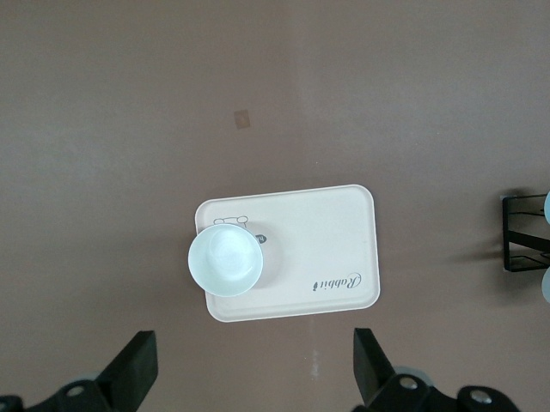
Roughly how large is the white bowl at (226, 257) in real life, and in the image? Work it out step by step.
Real size ≈ 11.8 cm
Edge pixels: (188, 260), (262, 260)
Size in pixels = 262 - 188 = 74 px
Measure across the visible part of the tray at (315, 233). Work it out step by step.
Real size ≈ 21.9 cm
Edge pixels: (282, 193), (295, 315)
Size in pixels = sqrt((295 - 282)^2 + (315 - 193)^2) = 123 px
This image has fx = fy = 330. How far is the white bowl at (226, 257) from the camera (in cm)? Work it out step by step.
Depth = focal length * real size / size in pixels = 330 * 11.8 / 74 = 52.6 cm
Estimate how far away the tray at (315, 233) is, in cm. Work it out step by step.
Depth = focal length * real size / size in pixels = 330 * 21.9 / 123 = 58.8 cm
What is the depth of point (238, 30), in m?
0.54
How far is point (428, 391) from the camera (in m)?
0.10
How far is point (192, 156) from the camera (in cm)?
56.7
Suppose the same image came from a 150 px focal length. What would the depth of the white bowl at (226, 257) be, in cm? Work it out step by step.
Depth = focal length * real size / size in pixels = 150 * 11.8 / 74 = 23.9 cm
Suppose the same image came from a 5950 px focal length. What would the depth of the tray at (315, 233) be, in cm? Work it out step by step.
Depth = focal length * real size / size in pixels = 5950 * 21.9 / 123 = 1059.4 cm
